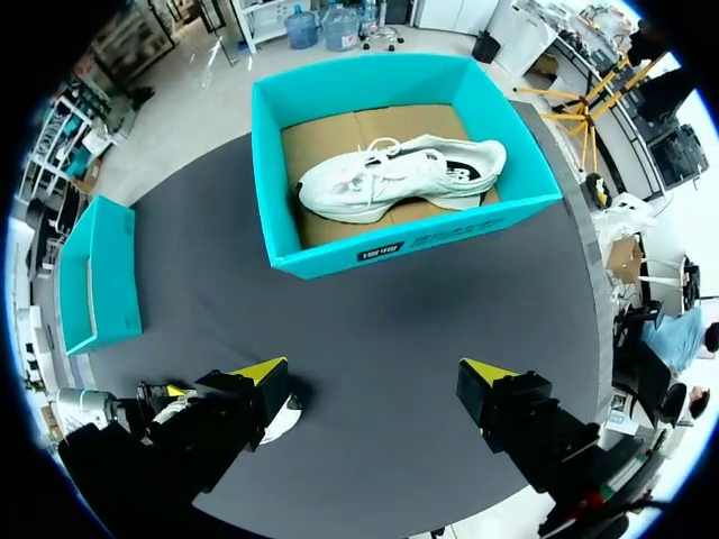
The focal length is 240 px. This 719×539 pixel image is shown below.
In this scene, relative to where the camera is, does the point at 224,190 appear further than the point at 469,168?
Yes

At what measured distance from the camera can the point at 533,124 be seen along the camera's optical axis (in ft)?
1.353

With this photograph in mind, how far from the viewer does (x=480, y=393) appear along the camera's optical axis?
8.4cm

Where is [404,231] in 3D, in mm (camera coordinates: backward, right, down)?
(-218, 28, -42)

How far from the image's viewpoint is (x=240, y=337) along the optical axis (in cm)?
32.7

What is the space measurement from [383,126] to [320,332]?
373mm

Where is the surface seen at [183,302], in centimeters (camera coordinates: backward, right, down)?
(-32.4, -34.8, 4.7)

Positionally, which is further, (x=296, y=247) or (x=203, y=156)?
(x=203, y=156)

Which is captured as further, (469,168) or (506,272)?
(506,272)

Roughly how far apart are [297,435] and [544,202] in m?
0.511

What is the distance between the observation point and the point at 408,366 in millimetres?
340

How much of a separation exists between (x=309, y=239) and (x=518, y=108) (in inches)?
24.25

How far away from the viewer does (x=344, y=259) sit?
272 millimetres

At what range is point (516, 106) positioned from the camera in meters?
0.415

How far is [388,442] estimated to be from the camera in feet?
1.066

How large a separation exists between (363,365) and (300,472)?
0.259 metres

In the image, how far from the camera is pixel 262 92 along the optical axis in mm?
247

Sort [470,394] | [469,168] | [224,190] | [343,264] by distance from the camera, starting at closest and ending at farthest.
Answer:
[470,394] < [343,264] < [469,168] < [224,190]

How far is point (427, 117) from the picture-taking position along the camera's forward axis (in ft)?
1.243

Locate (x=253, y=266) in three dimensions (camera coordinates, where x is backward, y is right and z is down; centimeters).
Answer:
(-33.9, -19.2, -1.6)

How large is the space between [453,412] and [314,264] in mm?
326

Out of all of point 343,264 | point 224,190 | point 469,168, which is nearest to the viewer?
point 343,264

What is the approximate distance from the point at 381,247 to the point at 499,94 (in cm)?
31.9
